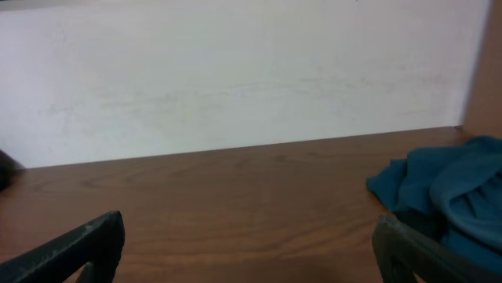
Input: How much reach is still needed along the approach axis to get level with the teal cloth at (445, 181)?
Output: That'd be 186 millimeters.
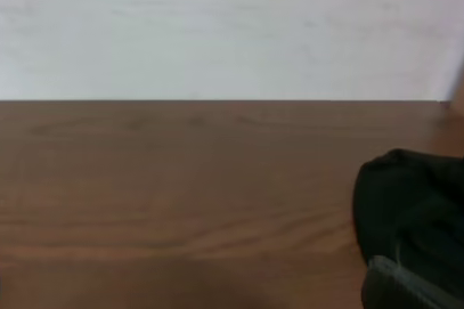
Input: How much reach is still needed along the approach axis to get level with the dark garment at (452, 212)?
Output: That'd be 206 millimeters.
